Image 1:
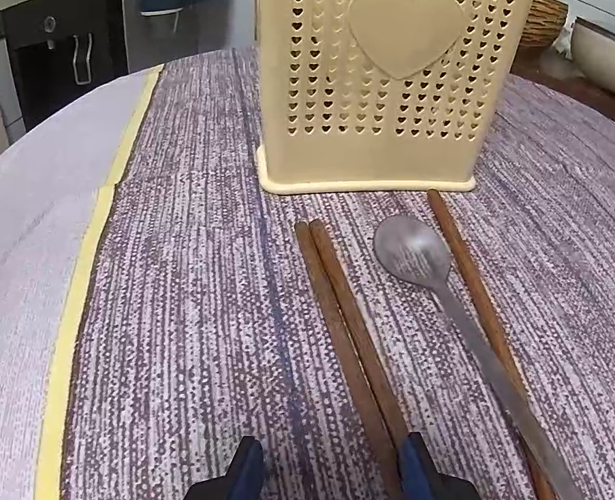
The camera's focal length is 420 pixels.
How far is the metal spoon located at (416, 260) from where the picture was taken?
7.0 in.
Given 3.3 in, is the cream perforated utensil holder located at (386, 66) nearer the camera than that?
No.
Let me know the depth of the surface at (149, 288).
6.8 in.
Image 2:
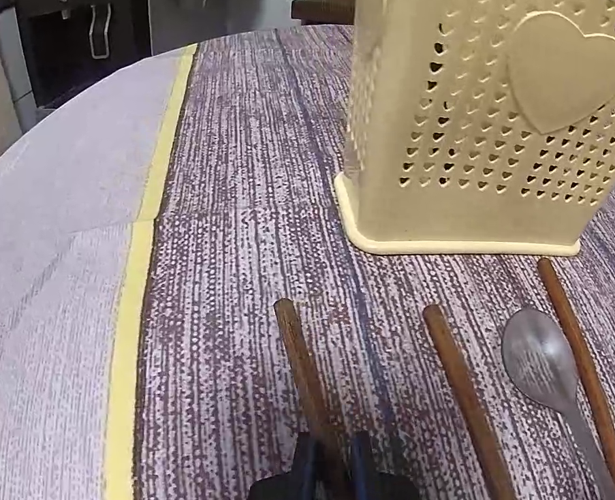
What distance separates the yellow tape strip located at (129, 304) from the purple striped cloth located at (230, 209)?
2.7 in.
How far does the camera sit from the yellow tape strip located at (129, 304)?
6.1 in.
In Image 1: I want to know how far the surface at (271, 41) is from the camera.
6.9 in.
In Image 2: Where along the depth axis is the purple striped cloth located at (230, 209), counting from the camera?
7.9 in.
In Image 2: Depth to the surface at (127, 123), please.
10.5 in.
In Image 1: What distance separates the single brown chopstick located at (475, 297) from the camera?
6.8 in.
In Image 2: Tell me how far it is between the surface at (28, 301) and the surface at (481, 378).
7.5 in.
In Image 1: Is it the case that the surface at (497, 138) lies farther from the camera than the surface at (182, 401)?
Yes.
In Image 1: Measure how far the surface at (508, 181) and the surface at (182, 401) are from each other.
9.7 in.
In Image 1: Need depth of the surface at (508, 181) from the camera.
10.4 in.
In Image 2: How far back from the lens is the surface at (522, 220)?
6.9 in.
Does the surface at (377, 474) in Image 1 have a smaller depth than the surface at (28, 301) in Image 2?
Yes.
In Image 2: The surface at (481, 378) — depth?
5.5 in.
